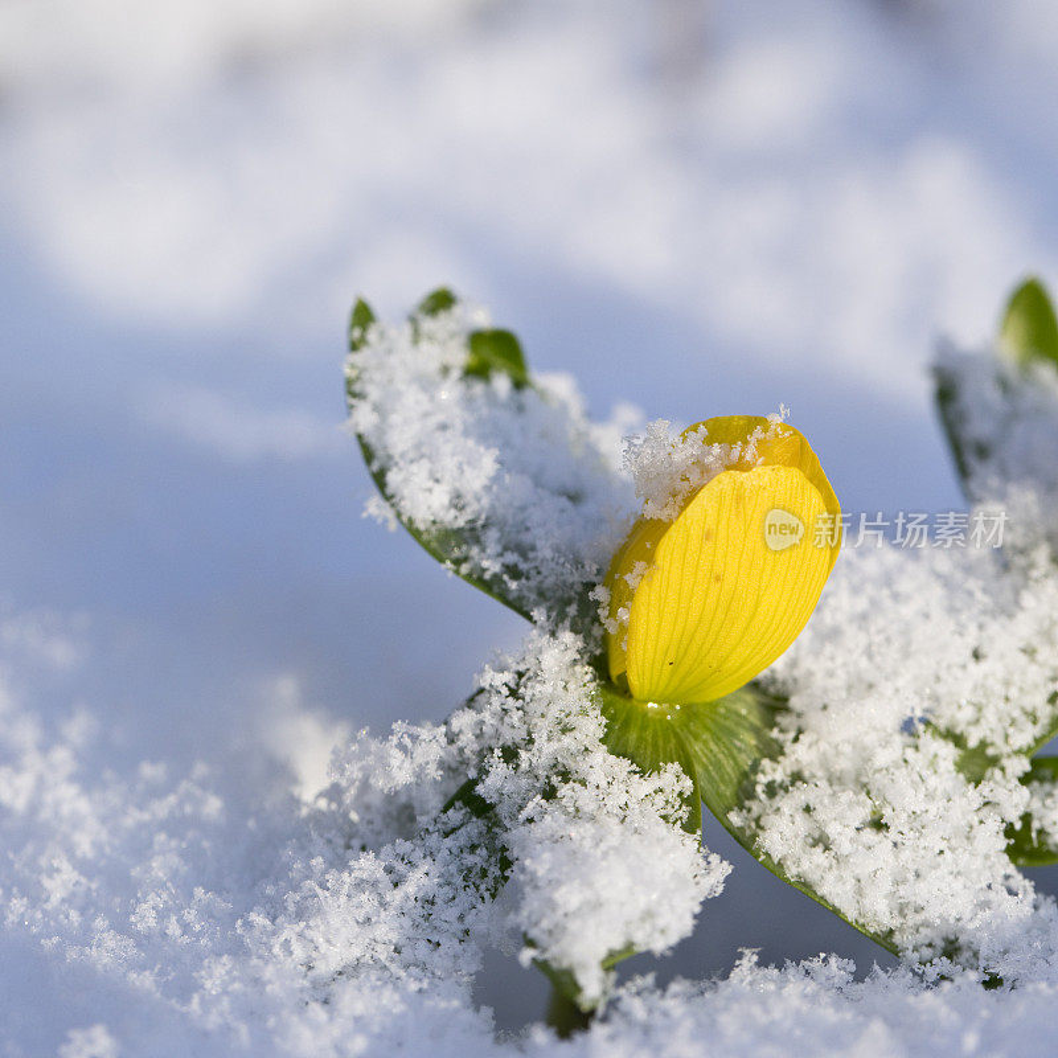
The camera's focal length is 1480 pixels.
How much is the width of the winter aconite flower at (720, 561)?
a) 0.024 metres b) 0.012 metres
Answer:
b
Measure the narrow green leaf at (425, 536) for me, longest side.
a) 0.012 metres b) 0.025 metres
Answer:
b
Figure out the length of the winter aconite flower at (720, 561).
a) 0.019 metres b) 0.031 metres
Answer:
a
